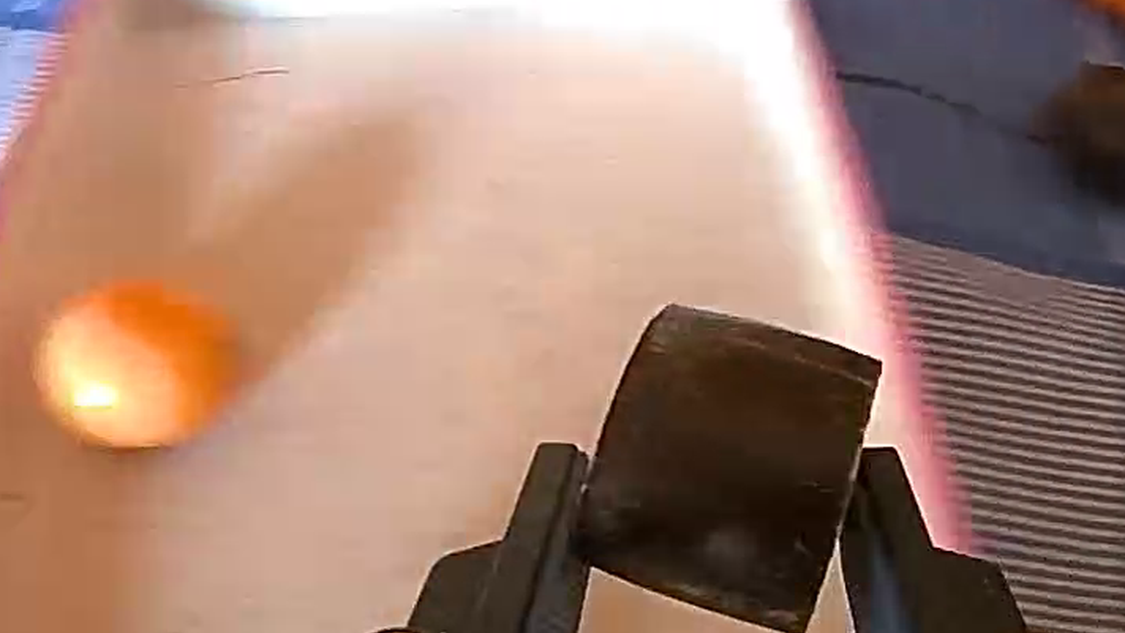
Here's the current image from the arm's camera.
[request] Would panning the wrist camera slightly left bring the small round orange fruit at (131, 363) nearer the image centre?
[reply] yes
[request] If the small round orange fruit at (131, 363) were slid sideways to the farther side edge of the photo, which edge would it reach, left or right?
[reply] right
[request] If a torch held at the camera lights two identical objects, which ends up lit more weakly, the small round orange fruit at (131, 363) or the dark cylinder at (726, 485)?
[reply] the small round orange fruit
